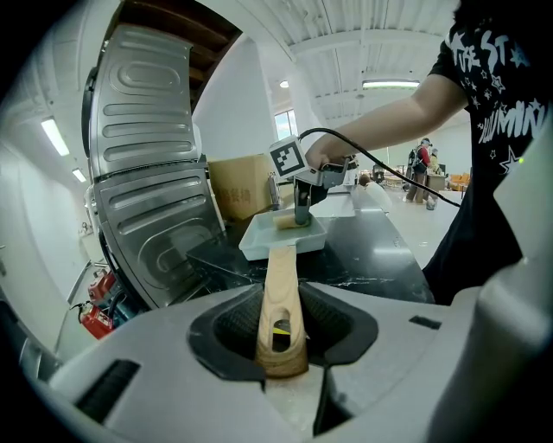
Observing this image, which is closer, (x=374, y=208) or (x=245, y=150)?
(x=374, y=208)

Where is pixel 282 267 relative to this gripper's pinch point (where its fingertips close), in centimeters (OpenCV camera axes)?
(-0.2, -0.4, 2.1)

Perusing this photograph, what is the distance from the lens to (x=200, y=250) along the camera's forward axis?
12.81 inches

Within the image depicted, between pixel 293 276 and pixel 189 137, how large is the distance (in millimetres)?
757

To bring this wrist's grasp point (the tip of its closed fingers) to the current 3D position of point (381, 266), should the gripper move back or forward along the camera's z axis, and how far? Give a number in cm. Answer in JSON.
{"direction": "forward", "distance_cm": 4.8}

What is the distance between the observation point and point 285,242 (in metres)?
0.218

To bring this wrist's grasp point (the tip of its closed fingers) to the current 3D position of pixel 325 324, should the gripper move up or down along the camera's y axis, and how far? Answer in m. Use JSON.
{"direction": "down", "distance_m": 0.018}

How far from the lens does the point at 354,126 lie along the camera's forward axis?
0.662 feet

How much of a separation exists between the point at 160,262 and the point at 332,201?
0.803 meters

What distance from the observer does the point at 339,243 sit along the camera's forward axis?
9.56 inches

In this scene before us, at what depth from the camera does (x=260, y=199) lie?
2.482 feet

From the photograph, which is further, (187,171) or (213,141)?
(213,141)

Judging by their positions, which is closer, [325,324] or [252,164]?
[325,324]

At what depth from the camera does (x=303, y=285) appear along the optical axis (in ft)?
0.332

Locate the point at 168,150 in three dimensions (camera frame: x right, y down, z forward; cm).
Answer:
(-47.4, -30.5, 43.2)

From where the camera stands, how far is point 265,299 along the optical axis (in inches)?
3.95

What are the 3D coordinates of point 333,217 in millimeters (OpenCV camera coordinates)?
(166, -10, 373)

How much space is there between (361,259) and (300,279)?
0.349ft

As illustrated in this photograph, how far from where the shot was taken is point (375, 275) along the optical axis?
0.148 meters

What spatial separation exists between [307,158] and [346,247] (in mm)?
195

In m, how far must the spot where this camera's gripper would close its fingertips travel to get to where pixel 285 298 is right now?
0.015

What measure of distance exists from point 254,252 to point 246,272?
0.038 metres

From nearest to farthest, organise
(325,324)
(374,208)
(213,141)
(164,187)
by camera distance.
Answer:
(325,324), (374,208), (164,187), (213,141)

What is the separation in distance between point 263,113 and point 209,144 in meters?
0.935

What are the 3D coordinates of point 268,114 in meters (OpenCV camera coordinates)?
(-0.092, -1.051, 1.082)

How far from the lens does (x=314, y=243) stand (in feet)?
0.736

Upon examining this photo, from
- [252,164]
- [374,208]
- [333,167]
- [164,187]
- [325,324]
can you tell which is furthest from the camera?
[252,164]
